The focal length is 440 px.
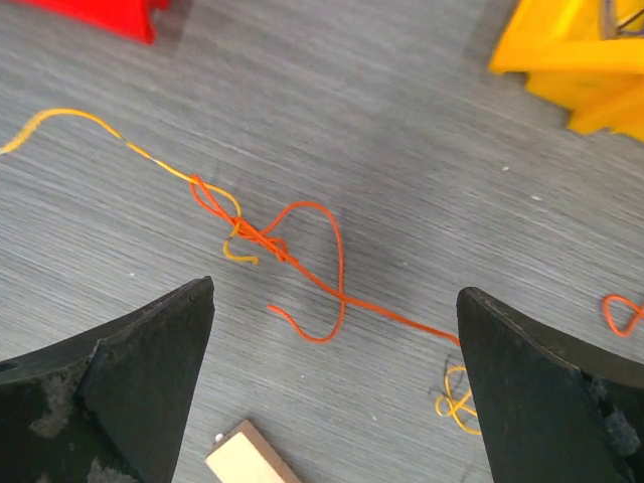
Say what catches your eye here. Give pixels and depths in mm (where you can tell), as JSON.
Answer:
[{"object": "wooden block", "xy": [246, 457], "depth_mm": 214}, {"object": "orange cable", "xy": [341, 296]}, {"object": "yellow cable", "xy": [63, 111]}]

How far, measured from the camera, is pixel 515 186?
218 mm

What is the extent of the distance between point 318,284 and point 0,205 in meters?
0.169

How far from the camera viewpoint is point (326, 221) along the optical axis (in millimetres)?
223

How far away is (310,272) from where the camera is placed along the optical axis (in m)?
0.225

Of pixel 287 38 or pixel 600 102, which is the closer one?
pixel 600 102

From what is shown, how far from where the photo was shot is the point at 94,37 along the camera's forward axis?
0.226 m

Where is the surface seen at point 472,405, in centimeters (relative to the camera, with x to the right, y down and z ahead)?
(7.9, 8.6, 22.3)

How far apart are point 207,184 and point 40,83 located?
100 millimetres

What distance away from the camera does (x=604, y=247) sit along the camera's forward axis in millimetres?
217

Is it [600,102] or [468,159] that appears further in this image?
[468,159]

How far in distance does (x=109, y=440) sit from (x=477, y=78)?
0.216 m

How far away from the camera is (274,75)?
0.222 metres

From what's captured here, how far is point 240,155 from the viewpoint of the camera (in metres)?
0.224

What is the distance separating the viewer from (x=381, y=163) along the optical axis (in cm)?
22.1

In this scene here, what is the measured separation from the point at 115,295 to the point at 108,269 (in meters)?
0.014

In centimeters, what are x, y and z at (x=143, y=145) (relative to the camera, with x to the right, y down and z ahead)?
(-9.1, -4.9, 22.6)
